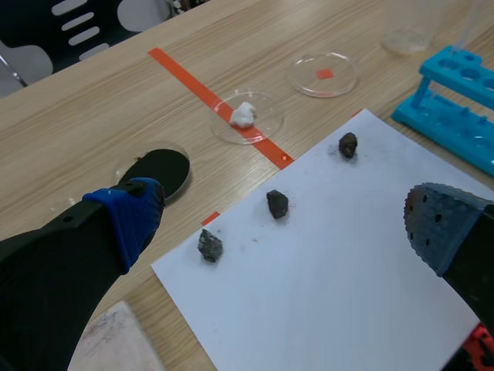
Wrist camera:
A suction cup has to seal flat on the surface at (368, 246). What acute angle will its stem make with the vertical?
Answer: 0 deg.
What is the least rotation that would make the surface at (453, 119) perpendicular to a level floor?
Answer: 85 deg.
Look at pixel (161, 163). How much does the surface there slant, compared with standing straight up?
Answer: 87 deg.
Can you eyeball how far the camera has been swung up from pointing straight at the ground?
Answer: 35 deg.
